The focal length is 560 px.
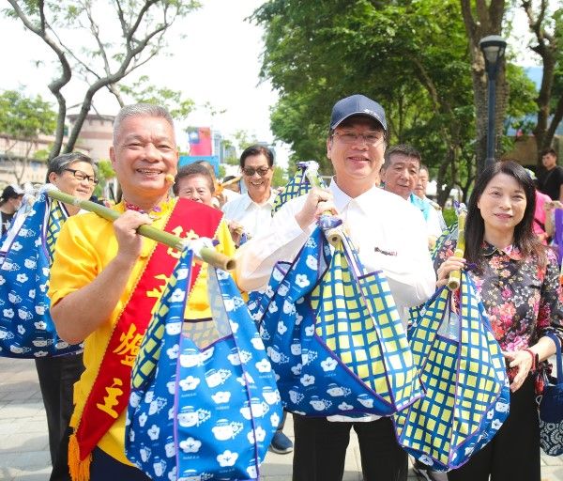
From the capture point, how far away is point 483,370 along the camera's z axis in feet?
6.79

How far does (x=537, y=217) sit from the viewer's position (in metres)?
5.27

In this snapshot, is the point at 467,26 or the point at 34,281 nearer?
the point at 34,281

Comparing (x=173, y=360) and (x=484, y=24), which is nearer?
(x=173, y=360)

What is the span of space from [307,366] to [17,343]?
6.10 ft

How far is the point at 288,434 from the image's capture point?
4297mm

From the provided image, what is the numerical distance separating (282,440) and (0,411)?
8.83 feet

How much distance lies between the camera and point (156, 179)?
185cm

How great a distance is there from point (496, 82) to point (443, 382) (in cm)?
942

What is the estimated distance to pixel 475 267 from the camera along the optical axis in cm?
252

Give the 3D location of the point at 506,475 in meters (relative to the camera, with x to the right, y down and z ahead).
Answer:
(1.00, 1.05, 2.50)

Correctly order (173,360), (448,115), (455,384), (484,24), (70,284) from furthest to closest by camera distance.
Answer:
(448,115) > (484,24) > (455,384) > (70,284) > (173,360)

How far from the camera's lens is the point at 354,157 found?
2234 millimetres

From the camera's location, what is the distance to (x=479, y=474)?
99.3 inches

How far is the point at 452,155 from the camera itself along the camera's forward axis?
16.5m

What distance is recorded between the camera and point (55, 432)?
333cm

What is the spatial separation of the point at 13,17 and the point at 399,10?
28.0 feet

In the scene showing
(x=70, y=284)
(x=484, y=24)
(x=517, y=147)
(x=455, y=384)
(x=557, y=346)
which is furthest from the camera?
(x=517, y=147)

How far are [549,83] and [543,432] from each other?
14328mm

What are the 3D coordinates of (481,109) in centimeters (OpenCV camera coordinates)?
(372, -243, 1041)

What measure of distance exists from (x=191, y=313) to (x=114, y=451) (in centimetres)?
51

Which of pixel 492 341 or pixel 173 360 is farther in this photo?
pixel 492 341

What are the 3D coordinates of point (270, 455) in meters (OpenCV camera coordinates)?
(-0.08, 1.49, 3.91)
